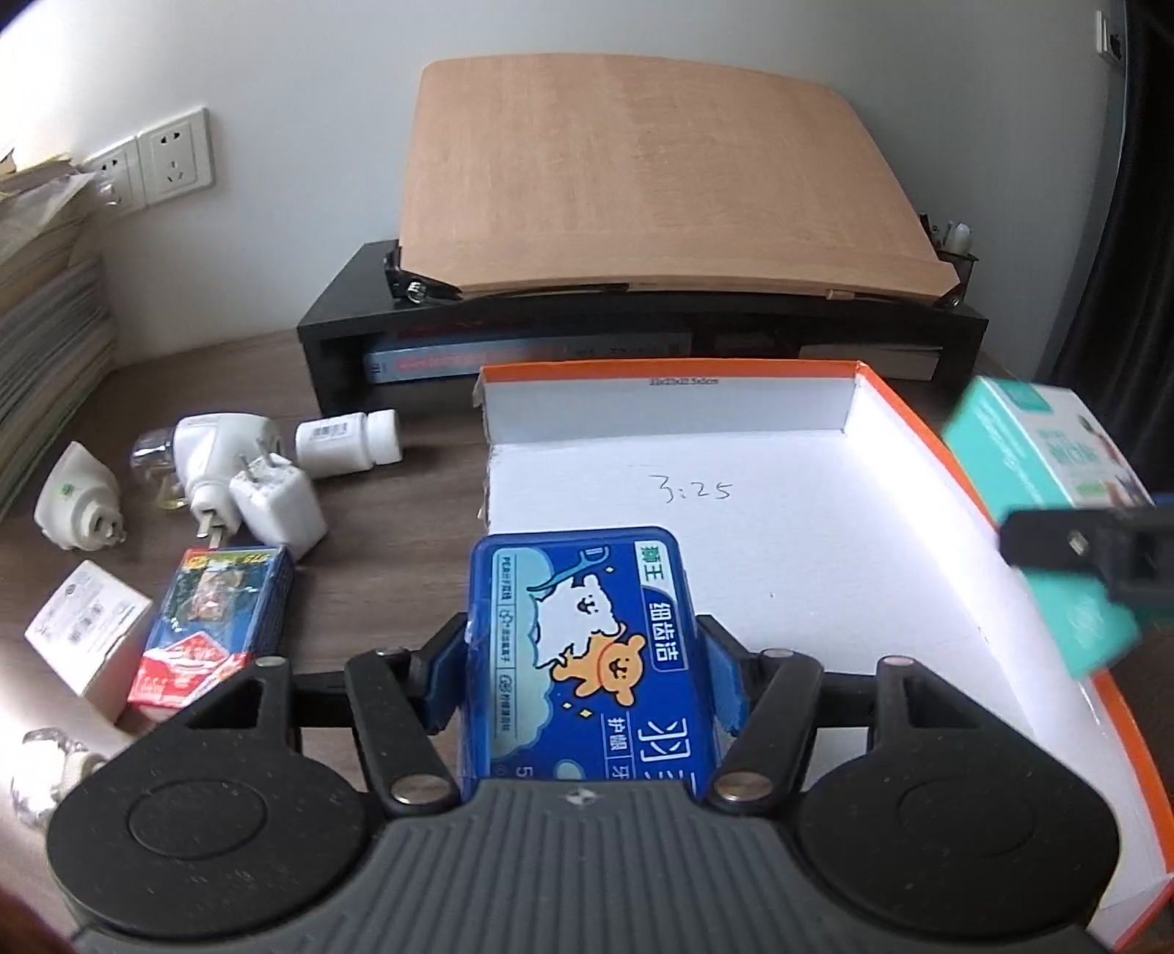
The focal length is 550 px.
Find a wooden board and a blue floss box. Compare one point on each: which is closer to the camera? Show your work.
Wooden board: at (552, 166), depth ~ 30.3 cm
Blue floss box: at (588, 674), depth ~ 11.8 cm
Depths: 11.8 < 30.3
Closer to the camera: blue floss box
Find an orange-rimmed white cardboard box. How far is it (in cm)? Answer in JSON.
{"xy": [829, 528], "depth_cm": 25.0}
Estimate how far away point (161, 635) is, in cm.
17.3
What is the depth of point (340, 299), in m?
0.29
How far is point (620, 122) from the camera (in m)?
0.32
